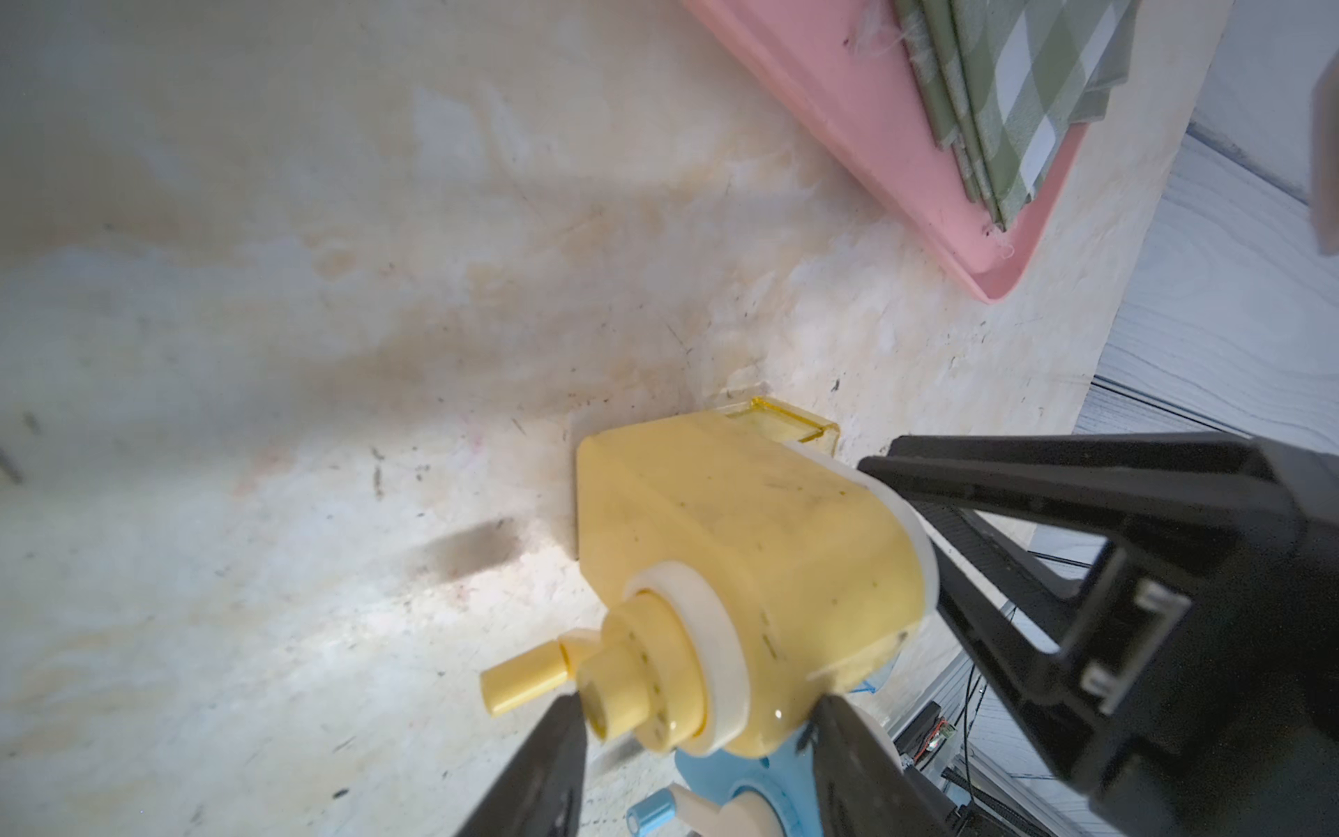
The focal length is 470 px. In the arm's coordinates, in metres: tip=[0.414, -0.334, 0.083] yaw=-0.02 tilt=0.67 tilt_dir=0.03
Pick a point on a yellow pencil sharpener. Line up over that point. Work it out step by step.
Yellow pencil sharpener: at (747, 572)
Where the gripper would land: (677, 696)
Gap right in the picture ~ 0.012 m
Gap up in the picture ~ 0.026 m
Picture right, in the arm's axes = (cos(yaw), sin(yaw)) = (cos(-0.02), sin(-0.02)) = (1.000, -0.020)
Picture up, in the arm's axes = (-sin(yaw), cos(yaw)) = (0.020, 1.000)
Move = gap right * picture right + gap up * picture up = 0.012 * (1.000, -0.020) + 0.026 * (0.020, 1.000) = (0.013, 0.026) m
Goal = tip + move = (0.414, -0.334) + (0.013, 0.026) = (0.427, -0.308) m
Distance to move = sqrt(0.013**2 + 0.026**2) = 0.029 m
Lined up before moving (within 0.02 m)? 0.029 >= 0.02, so no
